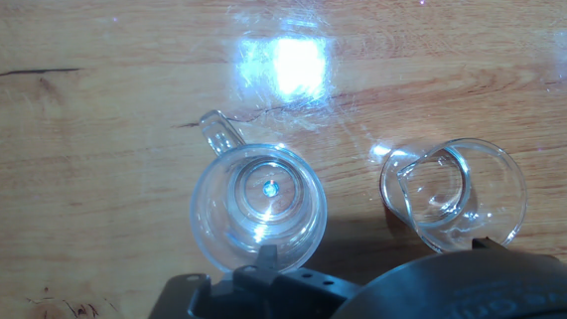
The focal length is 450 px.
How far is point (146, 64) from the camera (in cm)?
42.6
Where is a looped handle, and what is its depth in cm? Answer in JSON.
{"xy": [223, 138], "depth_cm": 42.5}
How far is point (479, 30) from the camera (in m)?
0.423
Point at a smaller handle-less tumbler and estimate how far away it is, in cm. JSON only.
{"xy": [453, 189], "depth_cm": 42.4}
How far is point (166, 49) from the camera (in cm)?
42.5
